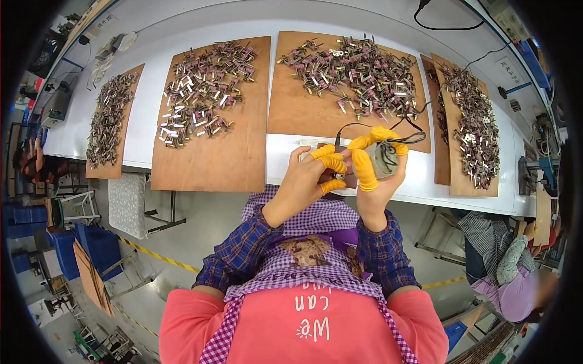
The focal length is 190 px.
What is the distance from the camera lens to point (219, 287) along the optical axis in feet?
0.90

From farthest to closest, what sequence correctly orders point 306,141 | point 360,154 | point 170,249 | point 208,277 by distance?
point 170,249 > point 306,141 > point 208,277 > point 360,154

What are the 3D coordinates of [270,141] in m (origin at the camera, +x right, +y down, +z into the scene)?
(-0.035, -0.093, 0.381)

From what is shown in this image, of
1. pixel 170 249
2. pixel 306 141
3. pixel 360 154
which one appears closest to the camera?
pixel 360 154

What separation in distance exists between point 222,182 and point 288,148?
153 millimetres

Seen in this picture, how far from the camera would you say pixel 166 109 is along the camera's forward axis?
1.230ft

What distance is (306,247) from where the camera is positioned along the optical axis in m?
0.37

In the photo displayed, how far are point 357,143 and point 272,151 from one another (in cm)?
21.1

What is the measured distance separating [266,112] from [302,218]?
10.13 inches

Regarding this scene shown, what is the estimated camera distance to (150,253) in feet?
4.04

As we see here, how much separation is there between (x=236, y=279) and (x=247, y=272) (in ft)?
0.09

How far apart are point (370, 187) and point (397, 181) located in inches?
1.52

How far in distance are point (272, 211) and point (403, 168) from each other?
21.3cm

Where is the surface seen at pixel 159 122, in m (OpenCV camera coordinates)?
(-0.331, -0.165, 0.380)

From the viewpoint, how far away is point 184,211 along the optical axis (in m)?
1.20

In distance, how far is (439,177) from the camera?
35.9 cm

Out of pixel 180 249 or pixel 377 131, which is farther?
pixel 180 249

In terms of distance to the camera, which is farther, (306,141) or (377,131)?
(306,141)

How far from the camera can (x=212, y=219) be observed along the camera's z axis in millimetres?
1286

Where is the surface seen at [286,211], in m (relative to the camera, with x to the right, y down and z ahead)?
(-0.001, 0.040, 0.302)

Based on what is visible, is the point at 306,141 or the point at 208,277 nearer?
the point at 208,277

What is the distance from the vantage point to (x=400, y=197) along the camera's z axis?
14.51 inches

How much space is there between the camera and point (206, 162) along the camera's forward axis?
0.38m
